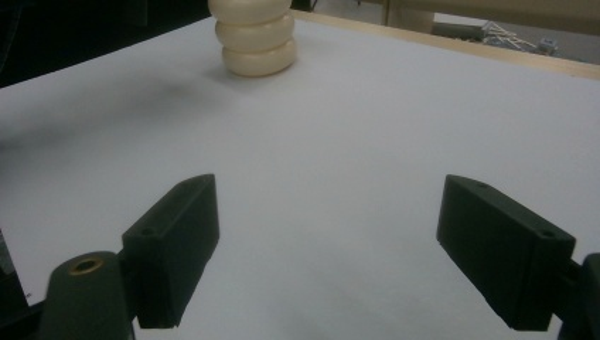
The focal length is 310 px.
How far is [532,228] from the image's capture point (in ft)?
0.235

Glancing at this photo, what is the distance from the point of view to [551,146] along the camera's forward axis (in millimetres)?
264

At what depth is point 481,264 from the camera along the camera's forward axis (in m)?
0.086

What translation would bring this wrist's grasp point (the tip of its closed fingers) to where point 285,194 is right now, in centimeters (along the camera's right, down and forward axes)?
(-2.0, 1.4, 13.7)

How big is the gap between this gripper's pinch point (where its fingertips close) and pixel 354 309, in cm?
10.3

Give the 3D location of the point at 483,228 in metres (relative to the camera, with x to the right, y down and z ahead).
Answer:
(0.051, 0.016, 0.085)

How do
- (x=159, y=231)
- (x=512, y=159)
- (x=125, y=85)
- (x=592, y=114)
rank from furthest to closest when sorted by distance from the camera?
(x=125, y=85)
(x=592, y=114)
(x=512, y=159)
(x=159, y=231)

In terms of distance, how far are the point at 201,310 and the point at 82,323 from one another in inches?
5.97

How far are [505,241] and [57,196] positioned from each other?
1.070ft

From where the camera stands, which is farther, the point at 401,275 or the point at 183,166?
the point at 183,166

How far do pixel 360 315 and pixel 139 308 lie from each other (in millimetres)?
138

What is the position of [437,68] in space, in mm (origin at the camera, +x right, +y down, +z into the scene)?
(174, -127, 385)

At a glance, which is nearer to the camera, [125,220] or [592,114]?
[125,220]

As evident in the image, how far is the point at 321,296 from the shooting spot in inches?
7.32

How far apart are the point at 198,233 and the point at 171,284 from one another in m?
0.017

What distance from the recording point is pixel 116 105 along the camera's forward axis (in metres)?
0.378

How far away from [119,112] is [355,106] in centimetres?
27.8

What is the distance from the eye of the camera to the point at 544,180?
0.777 ft

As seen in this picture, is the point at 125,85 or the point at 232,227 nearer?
the point at 232,227

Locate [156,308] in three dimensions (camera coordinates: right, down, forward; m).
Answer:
(-0.033, 0.032, 0.070)

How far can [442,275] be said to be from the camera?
18.9cm

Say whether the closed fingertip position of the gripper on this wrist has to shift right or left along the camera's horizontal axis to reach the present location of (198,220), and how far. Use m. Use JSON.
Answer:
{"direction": "left", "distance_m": 0.037}

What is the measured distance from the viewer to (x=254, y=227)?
0.228m

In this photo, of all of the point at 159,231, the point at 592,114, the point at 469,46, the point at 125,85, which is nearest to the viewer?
the point at 159,231

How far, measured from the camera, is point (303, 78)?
0.393m

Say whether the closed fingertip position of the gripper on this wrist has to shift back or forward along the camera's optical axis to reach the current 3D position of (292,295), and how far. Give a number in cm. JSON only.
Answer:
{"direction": "forward", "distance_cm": 7.6}

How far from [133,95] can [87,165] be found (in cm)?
13.3
